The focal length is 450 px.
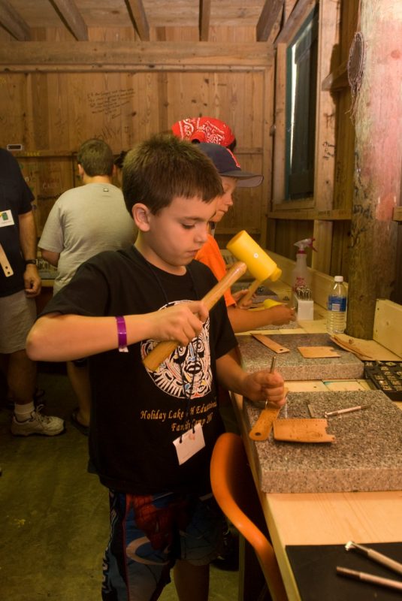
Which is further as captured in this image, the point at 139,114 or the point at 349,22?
the point at 139,114

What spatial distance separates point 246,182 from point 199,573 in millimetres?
1780

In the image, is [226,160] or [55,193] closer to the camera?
[226,160]

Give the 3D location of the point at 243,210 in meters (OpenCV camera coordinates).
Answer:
(0.49, -1.03, 5.18)

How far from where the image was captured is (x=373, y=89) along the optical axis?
1704 millimetres

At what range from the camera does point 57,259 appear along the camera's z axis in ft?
9.89

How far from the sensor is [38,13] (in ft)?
15.6

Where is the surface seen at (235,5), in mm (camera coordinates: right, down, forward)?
(351, -2996, 4602)

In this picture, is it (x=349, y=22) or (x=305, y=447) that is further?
(x=349, y=22)

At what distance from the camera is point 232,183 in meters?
2.13

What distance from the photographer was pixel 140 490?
1.22 meters

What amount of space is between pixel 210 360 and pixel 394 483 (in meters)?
0.64

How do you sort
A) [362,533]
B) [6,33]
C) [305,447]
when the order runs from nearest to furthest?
[362,533] → [305,447] → [6,33]

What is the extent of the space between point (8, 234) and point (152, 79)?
3.08 metres

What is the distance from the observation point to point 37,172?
5.13 m

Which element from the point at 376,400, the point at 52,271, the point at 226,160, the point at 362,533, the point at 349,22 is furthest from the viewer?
the point at 52,271

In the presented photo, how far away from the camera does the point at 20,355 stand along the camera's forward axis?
291 centimetres

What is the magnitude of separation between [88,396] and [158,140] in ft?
7.75

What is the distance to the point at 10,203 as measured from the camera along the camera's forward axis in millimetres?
2727

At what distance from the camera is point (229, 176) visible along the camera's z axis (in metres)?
2.07

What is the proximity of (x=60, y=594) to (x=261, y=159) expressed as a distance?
445 centimetres

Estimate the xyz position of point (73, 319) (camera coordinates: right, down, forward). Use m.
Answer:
(-0.29, 0.04, 1.01)

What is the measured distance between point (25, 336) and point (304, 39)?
3.25 meters
